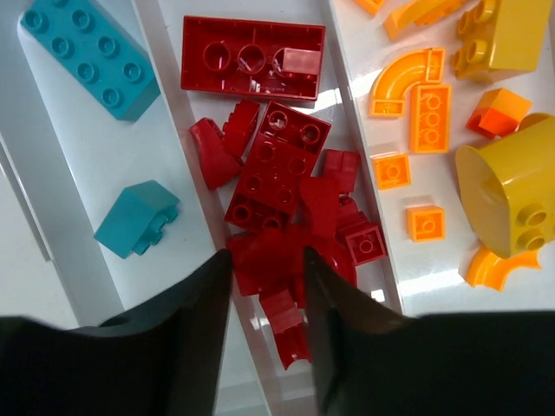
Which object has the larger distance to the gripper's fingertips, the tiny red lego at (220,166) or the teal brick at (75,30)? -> The teal brick.
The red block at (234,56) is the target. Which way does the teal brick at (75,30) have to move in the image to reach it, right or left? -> Right.
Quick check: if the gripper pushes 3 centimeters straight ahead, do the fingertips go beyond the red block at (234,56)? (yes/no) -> No.
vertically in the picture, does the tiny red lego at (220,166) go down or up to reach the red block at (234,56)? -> Up.
